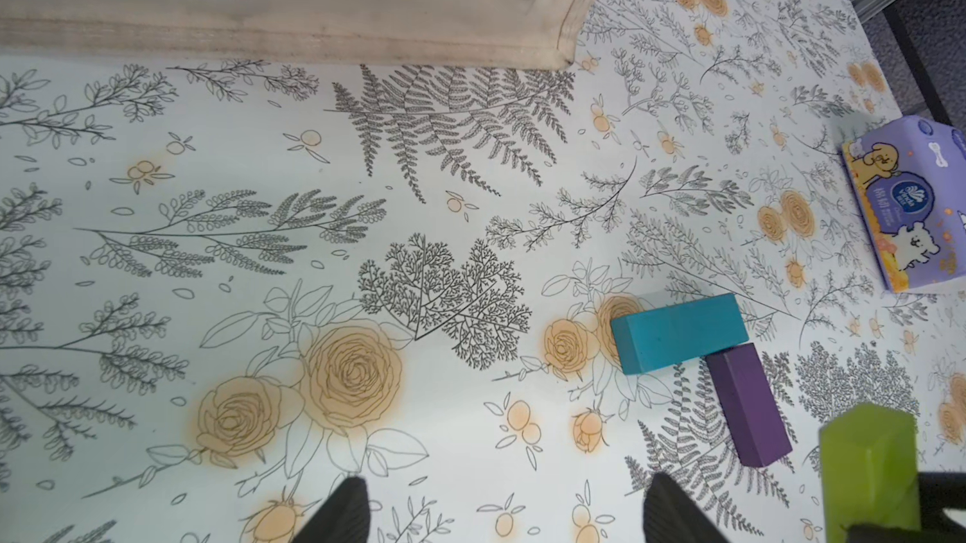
Which direction and how far sideways to align the fingertips with the purple tissue pack located at (937,230)? Answer in mm. Answer: Right: 349 millimetres.
What forward distance along the tool axis separates the fingertips from the purple tissue pack located at (937,230)? Answer in mm. Answer: 252 millimetres.
